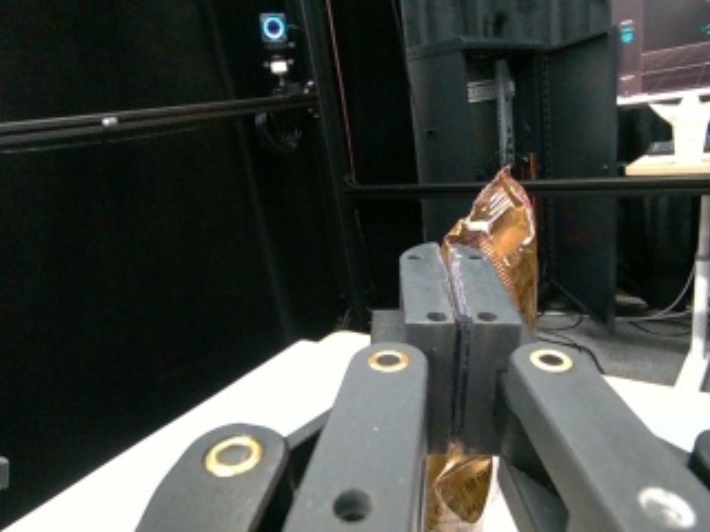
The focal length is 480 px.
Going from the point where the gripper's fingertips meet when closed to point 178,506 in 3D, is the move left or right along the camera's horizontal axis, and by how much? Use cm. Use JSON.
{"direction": "left", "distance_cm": 3.7}

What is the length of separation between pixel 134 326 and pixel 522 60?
5.581 ft

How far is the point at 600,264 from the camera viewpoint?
1.672 m

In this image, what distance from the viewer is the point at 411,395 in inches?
2.51

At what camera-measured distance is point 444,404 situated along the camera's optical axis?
0.083 metres

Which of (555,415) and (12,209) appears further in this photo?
(12,209)

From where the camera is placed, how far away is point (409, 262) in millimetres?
109

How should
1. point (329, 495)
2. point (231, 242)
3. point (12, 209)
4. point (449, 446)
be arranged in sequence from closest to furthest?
point (329, 495) → point (449, 446) → point (12, 209) → point (231, 242)

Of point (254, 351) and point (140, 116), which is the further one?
point (254, 351)

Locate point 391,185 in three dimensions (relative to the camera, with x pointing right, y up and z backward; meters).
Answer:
(0.118, 0.253, -1.506)

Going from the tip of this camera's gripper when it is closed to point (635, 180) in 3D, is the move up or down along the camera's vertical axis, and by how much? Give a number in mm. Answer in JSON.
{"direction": "up", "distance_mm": 194}

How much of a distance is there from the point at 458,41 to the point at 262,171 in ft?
2.452

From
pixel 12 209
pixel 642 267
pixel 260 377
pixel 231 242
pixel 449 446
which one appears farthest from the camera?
pixel 642 267

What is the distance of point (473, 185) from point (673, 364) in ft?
3.357

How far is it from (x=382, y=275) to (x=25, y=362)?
105.5cm

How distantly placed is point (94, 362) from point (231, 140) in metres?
0.672

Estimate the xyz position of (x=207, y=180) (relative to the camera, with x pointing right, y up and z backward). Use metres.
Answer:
(-0.396, 0.232, -1.349)

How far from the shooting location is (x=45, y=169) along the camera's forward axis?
1065mm

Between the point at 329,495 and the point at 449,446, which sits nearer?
the point at 329,495

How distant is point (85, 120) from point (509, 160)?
157.9cm

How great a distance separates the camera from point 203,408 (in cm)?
63.5

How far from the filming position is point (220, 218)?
4.563 ft

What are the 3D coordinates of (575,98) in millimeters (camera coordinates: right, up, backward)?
(770, 585, -1611)

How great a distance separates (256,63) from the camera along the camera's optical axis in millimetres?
1468

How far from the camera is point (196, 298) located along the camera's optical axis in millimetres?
1358

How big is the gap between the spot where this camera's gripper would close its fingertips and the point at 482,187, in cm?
121.1

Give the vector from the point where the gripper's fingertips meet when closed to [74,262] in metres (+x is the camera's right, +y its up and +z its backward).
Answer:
(-0.635, 0.014, -1.009)
